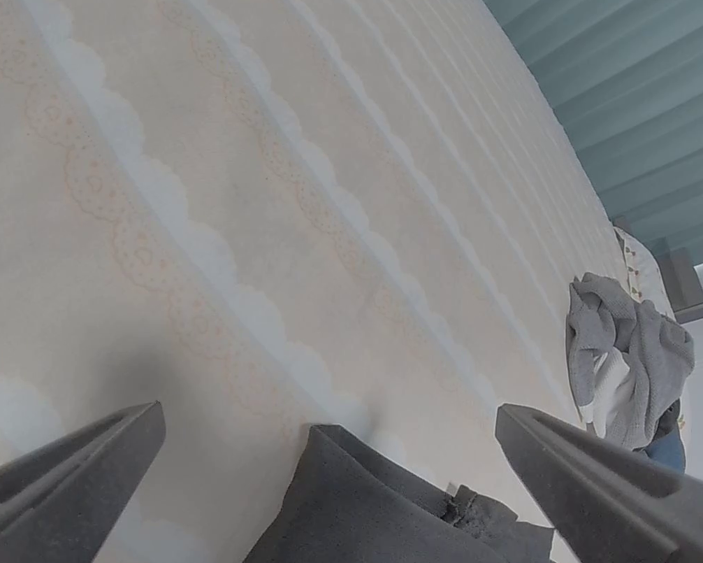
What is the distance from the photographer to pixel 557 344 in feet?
1.12

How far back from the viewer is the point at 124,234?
0.10 meters

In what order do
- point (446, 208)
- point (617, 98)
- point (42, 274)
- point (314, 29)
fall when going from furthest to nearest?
point (617, 98) > point (446, 208) > point (314, 29) > point (42, 274)

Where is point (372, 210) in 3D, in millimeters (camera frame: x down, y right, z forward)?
(-37, 11, 187)

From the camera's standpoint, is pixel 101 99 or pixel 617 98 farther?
pixel 617 98

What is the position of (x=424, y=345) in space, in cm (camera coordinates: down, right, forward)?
(3.4, 3.8, 19.0)

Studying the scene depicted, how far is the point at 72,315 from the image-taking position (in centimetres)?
8.5

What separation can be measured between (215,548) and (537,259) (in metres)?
0.37

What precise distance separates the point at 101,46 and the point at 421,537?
0.751 feet

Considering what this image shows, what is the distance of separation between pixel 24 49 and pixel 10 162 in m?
0.05

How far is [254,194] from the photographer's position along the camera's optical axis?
13.9 centimetres

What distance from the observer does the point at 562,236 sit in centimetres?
47.7

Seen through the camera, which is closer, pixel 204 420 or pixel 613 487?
pixel 613 487

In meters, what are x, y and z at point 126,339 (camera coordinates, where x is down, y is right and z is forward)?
(0.018, -0.065, 0.095)

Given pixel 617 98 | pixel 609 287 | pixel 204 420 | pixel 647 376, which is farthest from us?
pixel 617 98

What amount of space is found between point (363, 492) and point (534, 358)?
224mm

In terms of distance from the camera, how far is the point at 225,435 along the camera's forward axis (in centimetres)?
10.9

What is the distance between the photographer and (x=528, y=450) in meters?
0.08

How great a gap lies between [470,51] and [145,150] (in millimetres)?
508

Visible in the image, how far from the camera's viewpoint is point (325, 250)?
158mm

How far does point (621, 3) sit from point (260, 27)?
142.5cm

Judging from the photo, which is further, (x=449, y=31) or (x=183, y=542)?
(x=449, y=31)

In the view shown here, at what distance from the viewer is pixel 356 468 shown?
0.13 meters
